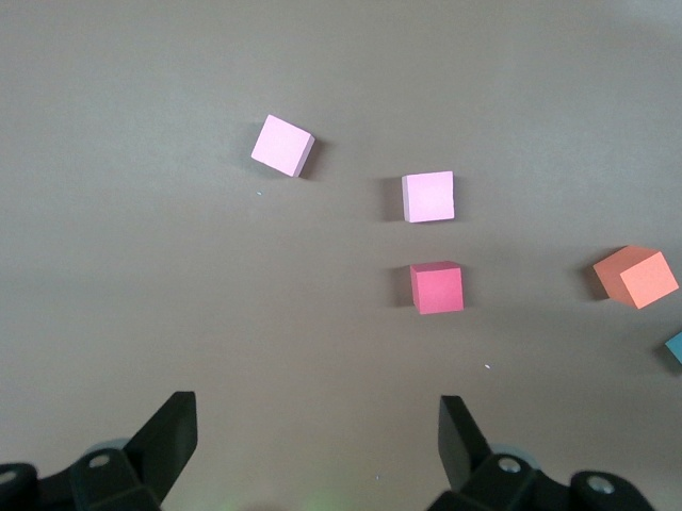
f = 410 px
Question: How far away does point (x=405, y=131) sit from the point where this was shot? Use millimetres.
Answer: Around 585mm

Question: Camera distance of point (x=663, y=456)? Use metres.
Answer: Around 0.662m

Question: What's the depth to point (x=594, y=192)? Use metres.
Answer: Around 0.594m

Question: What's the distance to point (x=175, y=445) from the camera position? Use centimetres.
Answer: Around 13.3cm

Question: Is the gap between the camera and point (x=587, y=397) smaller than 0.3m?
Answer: Nope

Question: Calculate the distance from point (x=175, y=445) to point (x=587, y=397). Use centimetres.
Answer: Around 69.5cm

